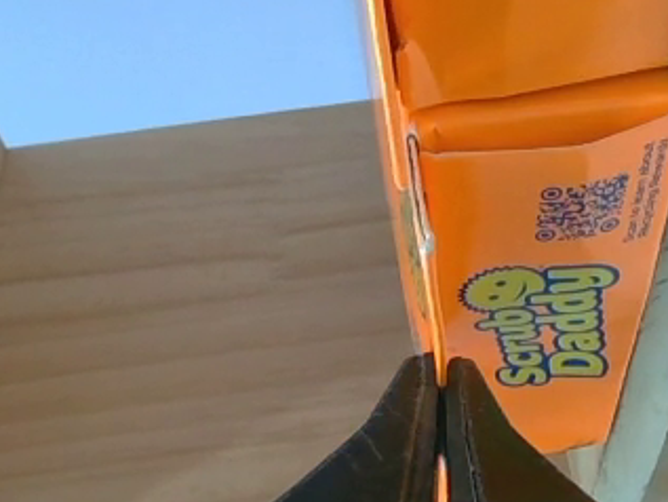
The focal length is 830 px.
Query: Camera-to-point 167,488 range?
A) 818 mm
B) 258 mm
C) 460 mm
D) 145 mm
Result: B
Query: Give me the range from the camera to point 612,309.
A) 284 mm
B) 574 mm
C) 1157 mm
D) 141 mm
Result: D
Query: Check whether the distance from the camera to point 121,486 exceeds 110 mm.
A) Yes
B) No
Result: A
Query: Range to point 178,496?
A) 256 mm
B) 820 mm
C) 143 mm
D) 458 mm
Result: A
Query: Is it the case that point 11,494 is closer to the camera than point 635,325?
A) Yes
B) No
Result: B
